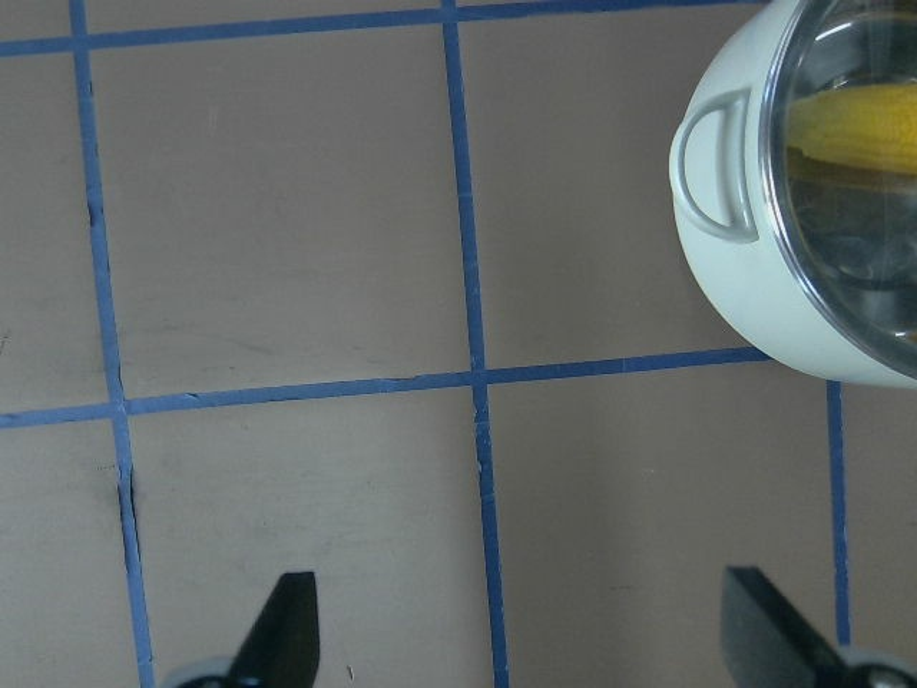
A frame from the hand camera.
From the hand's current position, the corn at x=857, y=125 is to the right.
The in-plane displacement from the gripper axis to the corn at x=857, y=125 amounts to 19.9 cm to the right and 15.5 cm up.
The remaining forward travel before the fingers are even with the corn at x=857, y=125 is 21.0 cm.
